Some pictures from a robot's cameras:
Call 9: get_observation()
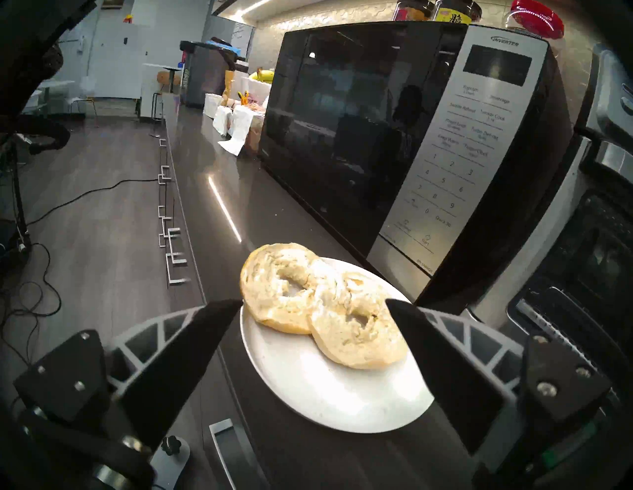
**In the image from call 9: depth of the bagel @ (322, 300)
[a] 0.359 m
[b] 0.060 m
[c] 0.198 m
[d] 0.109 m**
c

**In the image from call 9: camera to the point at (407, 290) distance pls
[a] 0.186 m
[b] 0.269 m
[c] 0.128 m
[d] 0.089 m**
b

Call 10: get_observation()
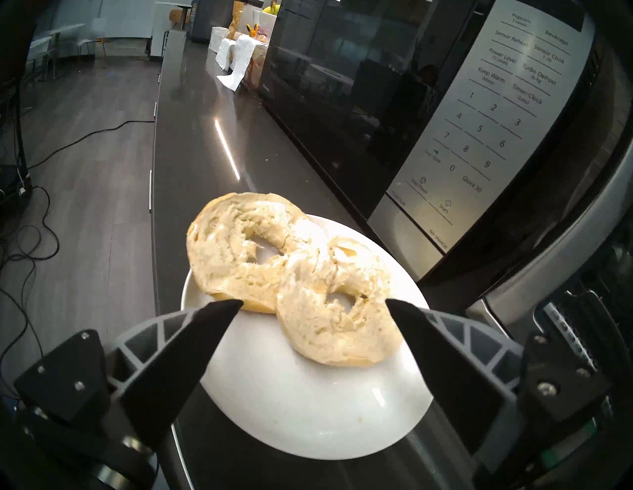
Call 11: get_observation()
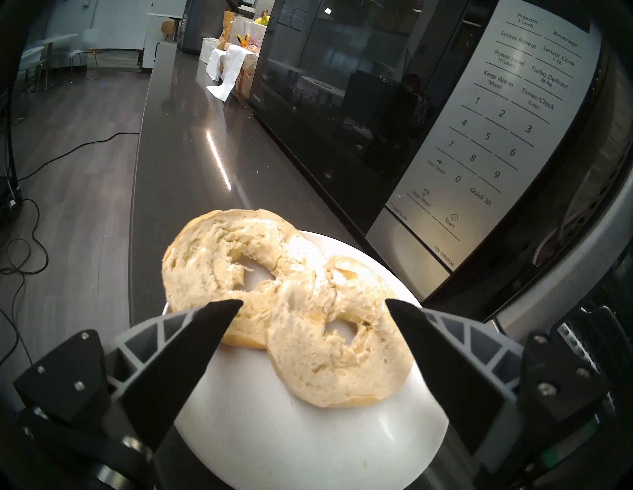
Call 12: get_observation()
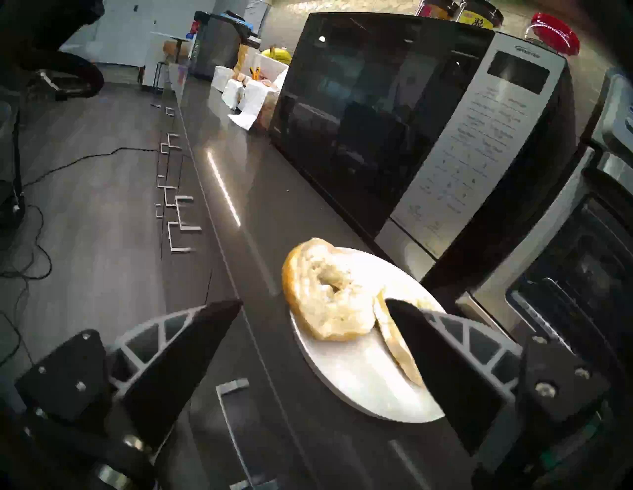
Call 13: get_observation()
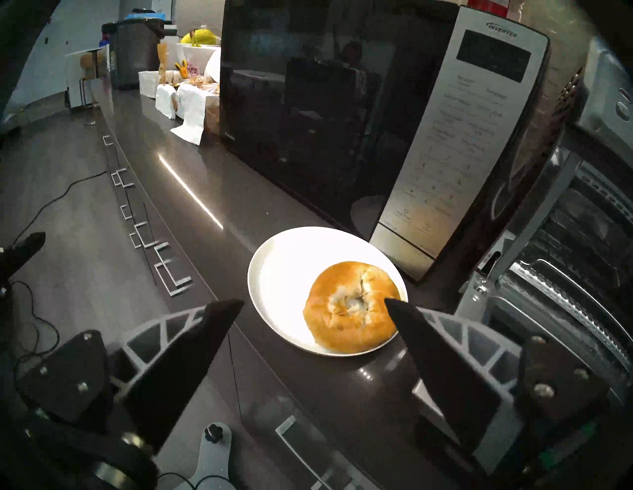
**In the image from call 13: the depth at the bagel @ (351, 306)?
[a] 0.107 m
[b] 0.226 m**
b

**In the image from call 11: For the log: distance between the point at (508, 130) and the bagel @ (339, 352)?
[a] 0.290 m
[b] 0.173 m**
b

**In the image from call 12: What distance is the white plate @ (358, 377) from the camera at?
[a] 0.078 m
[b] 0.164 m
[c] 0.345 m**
b

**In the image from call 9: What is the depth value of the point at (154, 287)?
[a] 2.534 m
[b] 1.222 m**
b

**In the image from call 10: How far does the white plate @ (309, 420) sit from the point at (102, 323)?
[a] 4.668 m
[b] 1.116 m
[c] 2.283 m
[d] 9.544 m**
b

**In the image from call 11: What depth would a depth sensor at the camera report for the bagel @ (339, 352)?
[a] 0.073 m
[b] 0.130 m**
b

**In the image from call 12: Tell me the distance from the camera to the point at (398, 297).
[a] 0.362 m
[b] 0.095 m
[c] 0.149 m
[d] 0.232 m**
d

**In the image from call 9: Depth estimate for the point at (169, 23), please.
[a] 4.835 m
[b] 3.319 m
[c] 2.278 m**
b

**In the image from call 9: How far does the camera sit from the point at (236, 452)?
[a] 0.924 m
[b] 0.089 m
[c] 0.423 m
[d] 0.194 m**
d

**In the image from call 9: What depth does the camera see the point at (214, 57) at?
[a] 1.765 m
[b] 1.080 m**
b

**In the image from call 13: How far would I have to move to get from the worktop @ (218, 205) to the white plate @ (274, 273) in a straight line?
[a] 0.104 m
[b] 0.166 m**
b

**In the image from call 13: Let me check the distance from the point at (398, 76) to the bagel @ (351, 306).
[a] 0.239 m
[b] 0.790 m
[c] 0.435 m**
a

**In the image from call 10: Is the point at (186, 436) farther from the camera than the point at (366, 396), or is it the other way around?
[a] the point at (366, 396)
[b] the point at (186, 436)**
a

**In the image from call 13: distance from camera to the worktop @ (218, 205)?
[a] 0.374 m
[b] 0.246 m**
a

